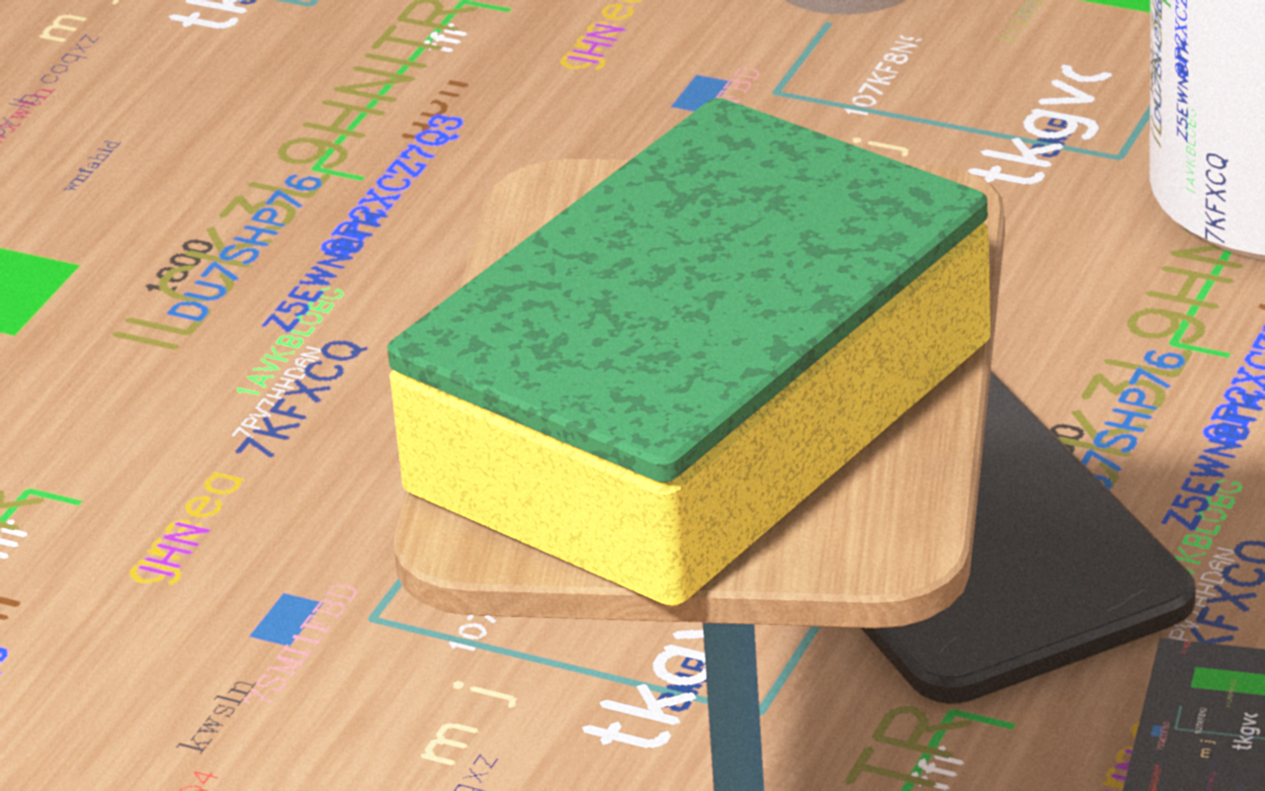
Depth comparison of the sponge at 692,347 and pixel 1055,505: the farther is pixel 1055,505.
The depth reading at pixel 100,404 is 1.233 m.
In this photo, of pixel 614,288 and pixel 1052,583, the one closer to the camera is pixel 614,288.
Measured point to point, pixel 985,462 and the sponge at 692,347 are 0.301 m apart.
